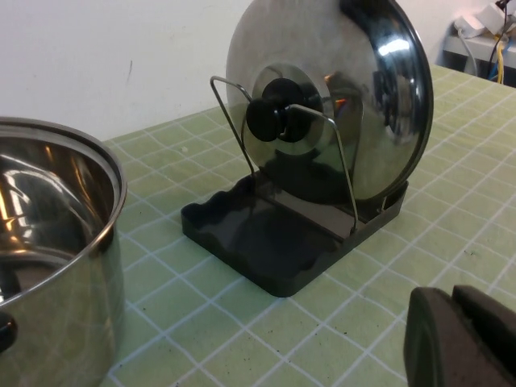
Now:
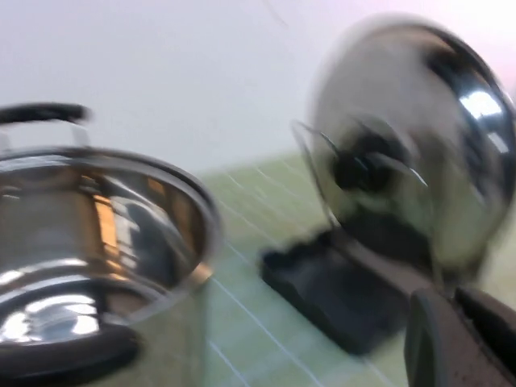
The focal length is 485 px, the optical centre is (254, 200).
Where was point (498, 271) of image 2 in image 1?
[419, 203]
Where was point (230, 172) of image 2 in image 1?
[150, 129]
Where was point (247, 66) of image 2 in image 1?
[153, 13]
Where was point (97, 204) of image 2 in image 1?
out of view
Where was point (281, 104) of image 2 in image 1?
[197, 53]
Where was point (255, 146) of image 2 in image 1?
[174, 100]
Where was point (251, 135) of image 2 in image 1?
[168, 89]
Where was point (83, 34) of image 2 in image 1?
out of view
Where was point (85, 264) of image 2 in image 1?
out of view
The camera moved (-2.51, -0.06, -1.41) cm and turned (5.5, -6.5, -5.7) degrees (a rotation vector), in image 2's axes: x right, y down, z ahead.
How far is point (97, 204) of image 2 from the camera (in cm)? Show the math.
Match in image 1: out of view, so can't triangulate
Estimated depth: about 44.1 cm
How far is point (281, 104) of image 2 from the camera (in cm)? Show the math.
Match in image 1: (197, 53)
Lens distortion: small
Without the rotation = (197, 53) rotated by (-5.5, 6.5, 5.7) degrees = (265, 101)
Shift in x = 265 - 281 = -16 px
Pixels from centre = 265 - 254 = 11 px
Depth = (focal length * move right - pixels from centre * move ahead) / shift = (485 * (-2.51) - 11 * (-1.41)) / (-16) = (-1217.35 - (-15.51)) / (-16) = -1201.84 / (-16) = 75.1 cm
